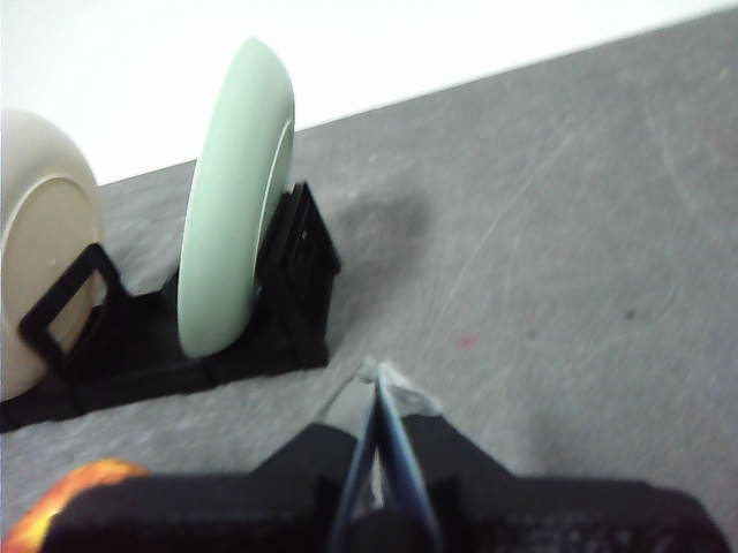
I'm aiming for the apple: left or right from here? Answer in a sentence.
Compared with the jaws, the apple is off to the left.
Depth estimate for the apple, please. Answer in a sentence.
The photo places the apple at a depth of 20.6 cm.
in the cam frame, jaws up or down toward the apple
Answer in a sentence.
In image space, the end effector points at the apple after moving down.
